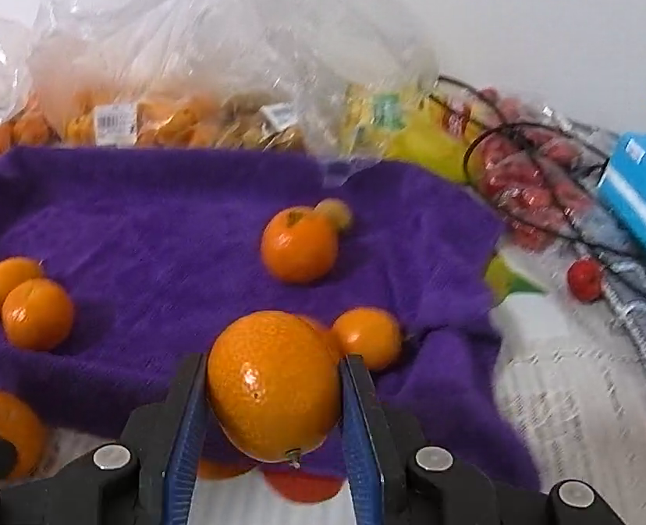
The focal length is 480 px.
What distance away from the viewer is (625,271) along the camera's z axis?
284mm

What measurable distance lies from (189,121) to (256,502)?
31.8 centimetres

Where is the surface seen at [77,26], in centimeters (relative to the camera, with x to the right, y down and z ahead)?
(-13.4, -13.2, 21.9)

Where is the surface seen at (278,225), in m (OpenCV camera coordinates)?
(-0.025, -0.021, 0.270)

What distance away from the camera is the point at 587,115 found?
0.47 m

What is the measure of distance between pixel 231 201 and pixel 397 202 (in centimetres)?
11.9

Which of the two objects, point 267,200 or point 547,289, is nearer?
point 547,289

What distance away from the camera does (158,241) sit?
30.7cm

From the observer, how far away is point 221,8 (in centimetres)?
30.7

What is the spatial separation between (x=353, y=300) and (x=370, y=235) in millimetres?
61

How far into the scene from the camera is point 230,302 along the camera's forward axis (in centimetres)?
26.9

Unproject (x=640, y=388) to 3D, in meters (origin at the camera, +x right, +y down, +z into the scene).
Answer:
(0.185, 0.073, 0.227)

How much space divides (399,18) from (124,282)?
1.163 feet

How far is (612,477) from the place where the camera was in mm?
187

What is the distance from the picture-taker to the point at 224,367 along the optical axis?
107 millimetres

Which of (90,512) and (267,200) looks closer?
(90,512)

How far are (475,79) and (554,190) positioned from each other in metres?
0.19

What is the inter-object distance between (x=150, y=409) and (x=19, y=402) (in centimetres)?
13.5

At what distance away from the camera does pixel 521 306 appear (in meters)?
0.28

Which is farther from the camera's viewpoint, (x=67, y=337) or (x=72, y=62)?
(x=72, y=62)

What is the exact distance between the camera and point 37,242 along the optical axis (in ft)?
0.98

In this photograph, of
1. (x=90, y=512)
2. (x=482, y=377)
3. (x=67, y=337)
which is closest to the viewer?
(x=90, y=512)

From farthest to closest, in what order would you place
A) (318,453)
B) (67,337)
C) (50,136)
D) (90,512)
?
(50,136)
(67,337)
(318,453)
(90,512)
